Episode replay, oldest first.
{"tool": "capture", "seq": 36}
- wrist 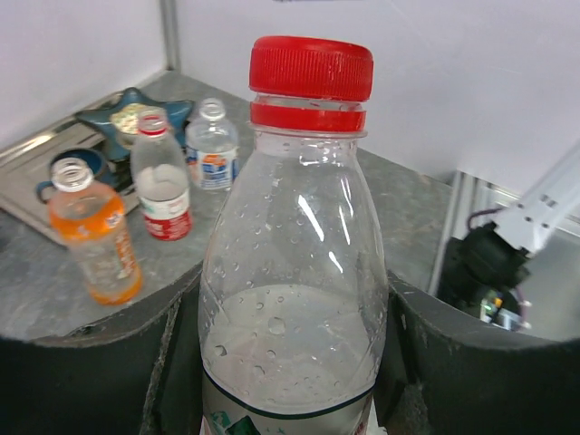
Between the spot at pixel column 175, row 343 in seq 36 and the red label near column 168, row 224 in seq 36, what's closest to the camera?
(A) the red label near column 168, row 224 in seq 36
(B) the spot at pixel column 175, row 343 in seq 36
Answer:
B
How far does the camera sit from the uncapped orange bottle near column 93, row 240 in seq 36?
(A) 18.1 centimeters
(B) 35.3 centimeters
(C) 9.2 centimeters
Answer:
B
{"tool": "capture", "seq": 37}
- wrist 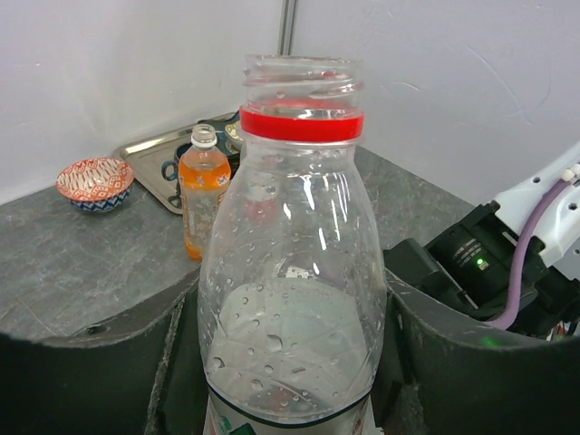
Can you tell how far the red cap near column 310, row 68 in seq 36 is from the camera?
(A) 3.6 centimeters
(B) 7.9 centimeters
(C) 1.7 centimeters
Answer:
B
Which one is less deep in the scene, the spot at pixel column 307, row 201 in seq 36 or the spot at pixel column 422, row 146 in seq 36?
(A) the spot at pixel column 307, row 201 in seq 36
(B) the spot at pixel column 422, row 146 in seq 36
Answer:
A
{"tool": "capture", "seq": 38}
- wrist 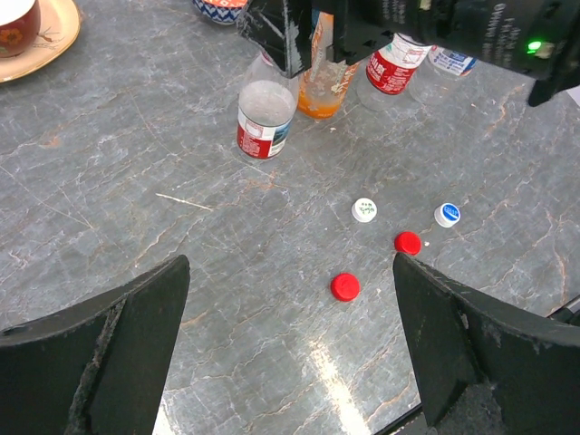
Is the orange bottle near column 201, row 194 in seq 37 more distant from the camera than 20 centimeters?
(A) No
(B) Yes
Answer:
B
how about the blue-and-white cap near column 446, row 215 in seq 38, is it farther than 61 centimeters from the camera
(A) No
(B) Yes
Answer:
A
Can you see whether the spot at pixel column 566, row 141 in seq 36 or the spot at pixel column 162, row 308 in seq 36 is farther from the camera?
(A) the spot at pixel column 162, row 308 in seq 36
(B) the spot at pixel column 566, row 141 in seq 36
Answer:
B
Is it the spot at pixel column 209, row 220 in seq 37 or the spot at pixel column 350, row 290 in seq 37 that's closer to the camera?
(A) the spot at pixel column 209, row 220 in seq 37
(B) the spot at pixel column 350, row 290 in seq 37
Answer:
B
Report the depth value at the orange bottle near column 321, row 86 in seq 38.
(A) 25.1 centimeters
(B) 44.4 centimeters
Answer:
B
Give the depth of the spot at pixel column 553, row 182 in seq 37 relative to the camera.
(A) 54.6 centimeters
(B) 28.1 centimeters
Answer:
B
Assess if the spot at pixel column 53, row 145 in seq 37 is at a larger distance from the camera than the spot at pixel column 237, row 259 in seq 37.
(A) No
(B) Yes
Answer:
B
